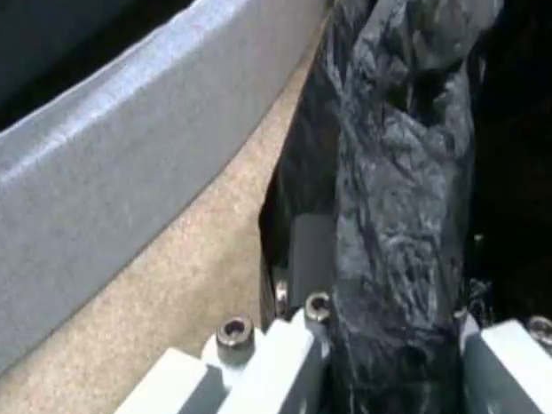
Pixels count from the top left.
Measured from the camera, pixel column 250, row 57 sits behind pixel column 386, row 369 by 54.0 cm.
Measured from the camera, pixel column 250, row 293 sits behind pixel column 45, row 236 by 7.8 cm.
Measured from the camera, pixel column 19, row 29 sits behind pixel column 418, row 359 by 32.6 cm.
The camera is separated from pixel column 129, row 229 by 55.3 cm.
